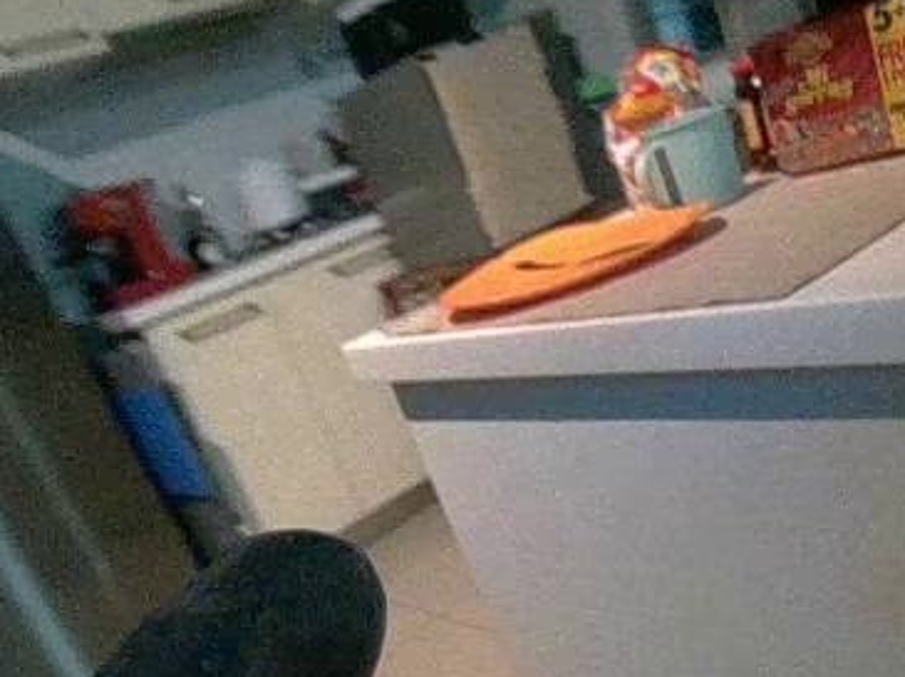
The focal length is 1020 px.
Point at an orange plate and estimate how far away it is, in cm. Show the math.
Pixel: (564, 259)
Endpoints: (439, 300), (708, 211)
Apparent size = √((708 - 439)² + (300 - 211)²) = 283 px
Physical size ≈ 21.4 cm
Depth = focal length · physical size / apparent size = 1020 · 21.4 / 283 = 77.1 cm
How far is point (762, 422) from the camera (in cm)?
55.9
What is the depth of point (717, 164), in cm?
82.9
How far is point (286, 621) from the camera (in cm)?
8.2
